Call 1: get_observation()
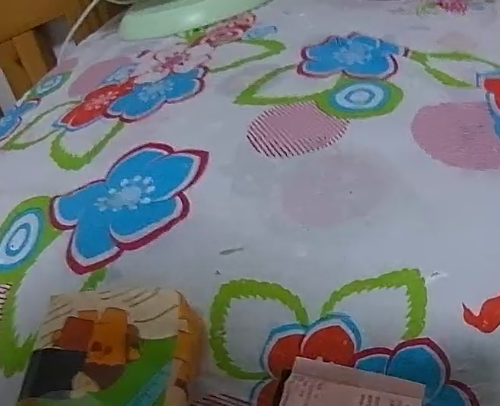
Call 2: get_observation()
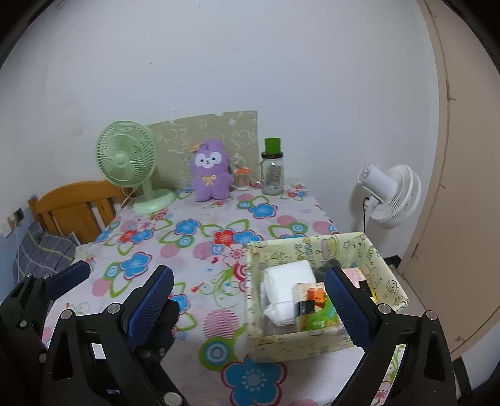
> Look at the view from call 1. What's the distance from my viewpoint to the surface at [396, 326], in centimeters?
about 14.1 cm
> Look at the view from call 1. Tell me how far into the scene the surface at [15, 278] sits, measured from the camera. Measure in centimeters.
about 21.2 cm
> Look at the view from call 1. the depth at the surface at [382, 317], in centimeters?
about 14.5 cm
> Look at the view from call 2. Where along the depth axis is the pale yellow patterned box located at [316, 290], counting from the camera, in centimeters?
about 22.1 cm
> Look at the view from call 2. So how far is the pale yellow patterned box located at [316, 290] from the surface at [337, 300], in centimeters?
about 14.2 cm
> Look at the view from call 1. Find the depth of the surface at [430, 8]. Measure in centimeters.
about 37.4 cm
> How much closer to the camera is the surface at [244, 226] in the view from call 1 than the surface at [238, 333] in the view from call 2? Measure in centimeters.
5.4 cm
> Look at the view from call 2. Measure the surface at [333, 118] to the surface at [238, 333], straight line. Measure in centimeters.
about 78.0 cm
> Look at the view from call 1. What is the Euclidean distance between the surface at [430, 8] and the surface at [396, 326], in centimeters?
about 33.7 cm
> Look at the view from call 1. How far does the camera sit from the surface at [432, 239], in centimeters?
about 16.7 cm
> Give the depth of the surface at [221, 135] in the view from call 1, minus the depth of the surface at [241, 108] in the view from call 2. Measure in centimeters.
-37.1 cm
